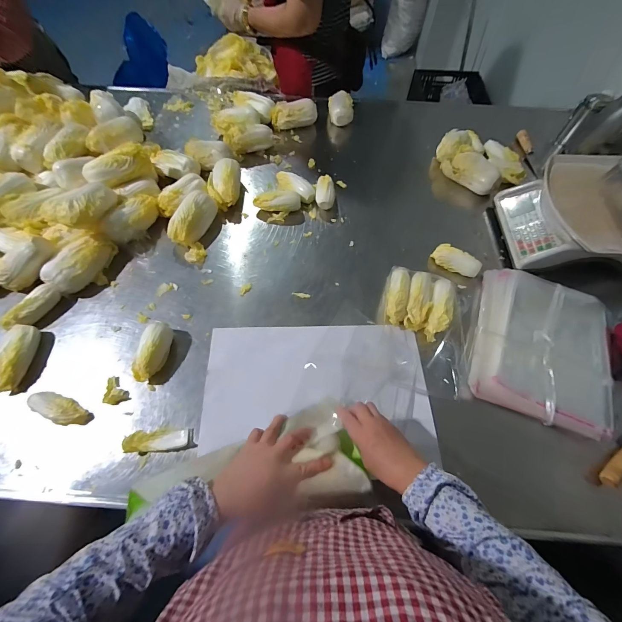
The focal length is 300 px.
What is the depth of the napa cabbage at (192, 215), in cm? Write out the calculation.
Edge pixels: (208, 193), (174, 243)
Real size ≈ 14.8 cm
Size in pixels = √((208 - 174)² + (243 - 193)²) = 60 px
Depth = focal length · real size / size in pixels = 300 · 14.8 / 60 = 74.0 cm
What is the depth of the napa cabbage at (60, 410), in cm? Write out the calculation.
Edge pixels: (28, 397), (91, 420)
Real size ≈ 12.4 cm
Size in pixels = √((91 - 28)² + (420 - 397)²) = 67 px
Depth = focal length · real size / size in pixels = 300 · 12.4 / 67 = 55.5 cm
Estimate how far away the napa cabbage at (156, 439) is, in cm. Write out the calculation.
Edge pixels: (121, 443), (191, 440)
Real size ≈ 12.4 cm
Size in pixels = √((191 - 121)² + (443 - 440)²) = 70 px
Depth = focal length · real size / size in pixels = 300 · 12.4 / 70 = 53.1 cm
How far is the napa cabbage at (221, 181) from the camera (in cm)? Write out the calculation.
Edge pixels: (226, 157), (222, 210)
Real size ≈ 14.2 cm
Size in pixels = √((226 - 222)² + (210 - 157)²) = 53 px
Depth = focal length · real size / size in pixels = 300 · 14.2 / 53 = 80.4 cm
